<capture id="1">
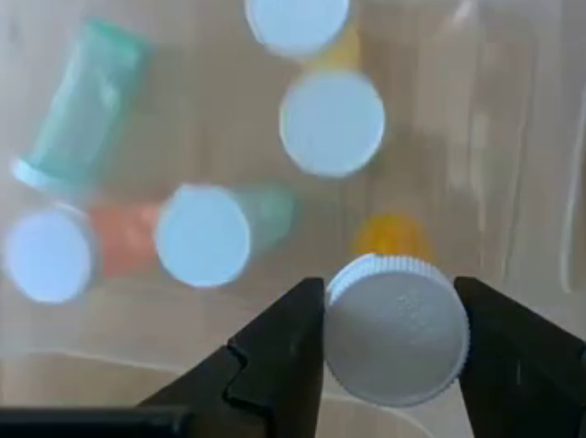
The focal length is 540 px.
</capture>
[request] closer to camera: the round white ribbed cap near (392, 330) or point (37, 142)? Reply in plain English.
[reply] Looking at the round white ribbed cap near (392, 330) and point (37, 142), the camera sits closer to the round white ribbed cap near (392, 330).
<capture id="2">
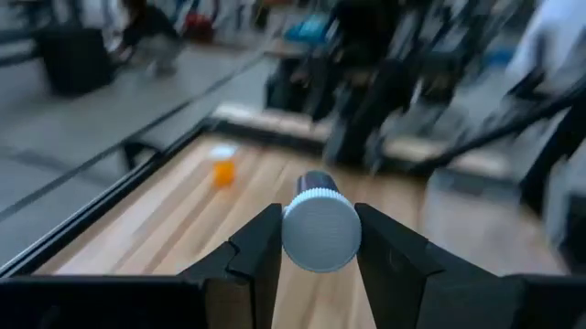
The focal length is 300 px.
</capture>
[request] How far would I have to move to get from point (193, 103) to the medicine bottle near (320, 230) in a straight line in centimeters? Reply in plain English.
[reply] The medicine bottle near (320, 230) lies at a distance from point (193, 103) of about 309.3 centimetres.
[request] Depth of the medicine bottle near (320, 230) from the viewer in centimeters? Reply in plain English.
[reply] From where the picture was taken, the medicine bottle near (320, 230) is about 9.7 centimetres away.
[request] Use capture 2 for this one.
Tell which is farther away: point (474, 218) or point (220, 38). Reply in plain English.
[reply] Seen from the camera, of point (474, 218) and point (220, 38) the further one is point (220, 38).
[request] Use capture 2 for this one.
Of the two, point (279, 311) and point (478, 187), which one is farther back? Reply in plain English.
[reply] Of point (279, 311) and point (478, 187), the one farther from the camera is point (478, 187).
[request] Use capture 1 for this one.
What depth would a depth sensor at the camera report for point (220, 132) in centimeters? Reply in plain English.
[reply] Point (220, 132) has a depth from the camera of 20.8 centimetres.
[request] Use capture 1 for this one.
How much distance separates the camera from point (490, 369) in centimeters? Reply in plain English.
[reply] Point (490, 369) sits 8.1 centimetres from the camera.
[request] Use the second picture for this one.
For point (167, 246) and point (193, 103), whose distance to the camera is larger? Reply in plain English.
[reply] Measured from the camera, the farther of point (167, 246) and point (193, 103) is point (193, 103).
